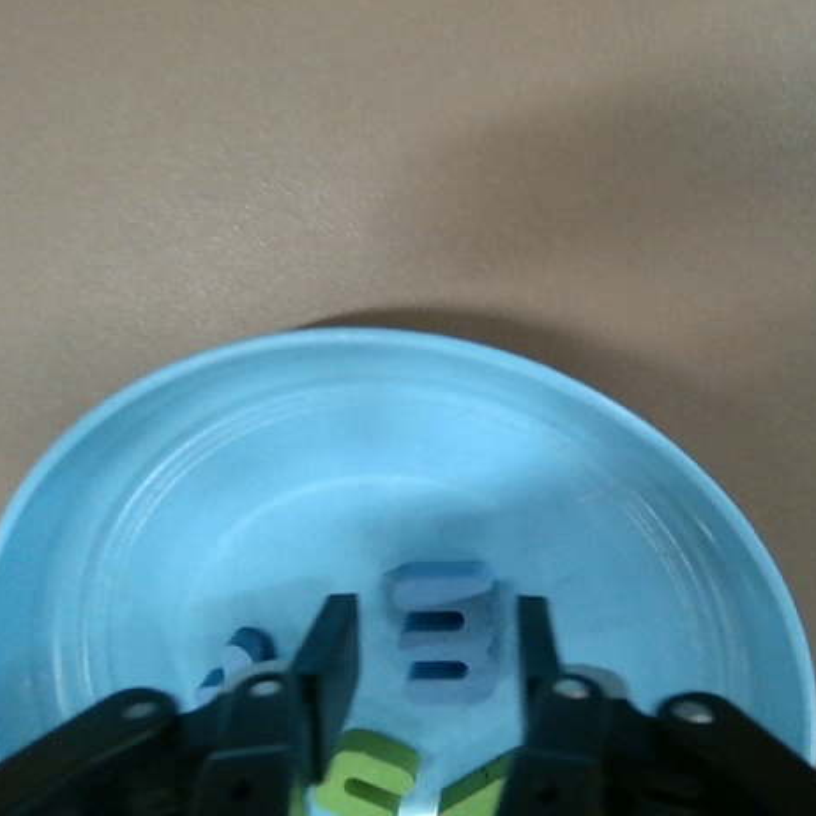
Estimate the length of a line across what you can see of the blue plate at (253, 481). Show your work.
Actual size ≈ 17.4 cm
Edges: (3, 521), (798, 622)
Size in the image = √((798 - 3)² + (622 - 521)²) = 801 px
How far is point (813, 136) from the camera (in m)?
0.14
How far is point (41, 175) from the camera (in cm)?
16.0
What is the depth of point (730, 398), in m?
0.16
